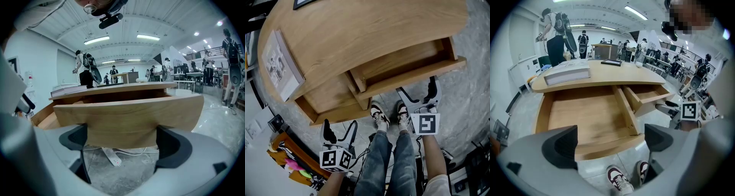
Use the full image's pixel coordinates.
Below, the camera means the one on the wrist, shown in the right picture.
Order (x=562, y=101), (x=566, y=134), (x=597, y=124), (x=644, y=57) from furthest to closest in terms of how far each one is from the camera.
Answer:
(x=644, y=57) > (x=562, y=101) > (x=597, y=124) > (x=566, y=134)

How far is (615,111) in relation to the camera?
0.809 ft

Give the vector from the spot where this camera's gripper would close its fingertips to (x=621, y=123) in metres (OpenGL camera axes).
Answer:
(0.029, -0.049, -0.108)

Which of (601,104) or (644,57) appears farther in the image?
(644,57)

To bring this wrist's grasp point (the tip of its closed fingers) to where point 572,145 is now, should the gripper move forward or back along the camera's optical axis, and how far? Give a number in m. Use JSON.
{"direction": "back", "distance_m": 0.032}

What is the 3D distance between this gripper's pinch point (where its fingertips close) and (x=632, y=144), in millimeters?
74

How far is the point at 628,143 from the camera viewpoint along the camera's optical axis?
11.4 cm

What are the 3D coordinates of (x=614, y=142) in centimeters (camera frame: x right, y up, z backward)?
(0.5, -13.6, -14.8)

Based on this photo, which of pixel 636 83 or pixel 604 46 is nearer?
pixel 636 83

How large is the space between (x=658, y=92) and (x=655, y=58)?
363.0cm

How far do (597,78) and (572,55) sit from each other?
5033mm

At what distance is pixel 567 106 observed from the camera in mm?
220

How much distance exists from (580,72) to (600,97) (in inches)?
5.62

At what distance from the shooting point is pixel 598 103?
0.258 m

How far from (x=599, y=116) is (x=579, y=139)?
4.34 inches

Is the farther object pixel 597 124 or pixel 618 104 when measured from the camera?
pixel 618 104

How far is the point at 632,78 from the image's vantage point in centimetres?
25.0

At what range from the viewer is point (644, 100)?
17.5cm

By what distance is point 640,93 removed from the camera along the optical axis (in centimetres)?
34.8

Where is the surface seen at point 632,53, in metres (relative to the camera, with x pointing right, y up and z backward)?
(1.400, 2.972, -3.232)

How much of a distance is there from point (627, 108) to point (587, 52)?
564.7cm

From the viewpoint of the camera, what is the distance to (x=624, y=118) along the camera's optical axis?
0.220 m

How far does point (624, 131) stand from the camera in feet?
0.646

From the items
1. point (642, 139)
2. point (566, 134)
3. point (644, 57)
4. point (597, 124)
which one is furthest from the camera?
point (644, 57)

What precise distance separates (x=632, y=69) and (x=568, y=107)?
0.459 metres

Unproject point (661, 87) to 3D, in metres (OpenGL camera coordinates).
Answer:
(0.373, 0.072, -0.357)

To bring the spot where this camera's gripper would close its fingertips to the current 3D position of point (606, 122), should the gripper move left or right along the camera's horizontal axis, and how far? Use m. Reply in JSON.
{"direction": "left", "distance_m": 0.029}
